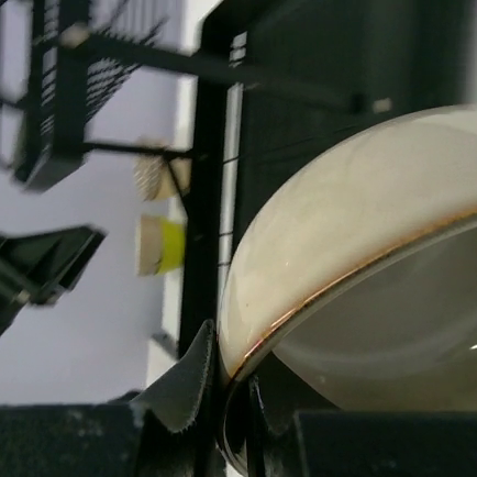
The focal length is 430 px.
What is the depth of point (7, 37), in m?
0.758
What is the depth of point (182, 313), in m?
0.530
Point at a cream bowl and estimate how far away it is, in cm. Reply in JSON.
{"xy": [394, 239], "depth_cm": 7.8}
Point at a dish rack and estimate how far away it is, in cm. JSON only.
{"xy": [317, 63], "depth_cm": 42.1}
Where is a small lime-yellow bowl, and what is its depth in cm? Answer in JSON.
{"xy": [156, 245], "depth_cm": 76.0}
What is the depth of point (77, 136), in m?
0.200
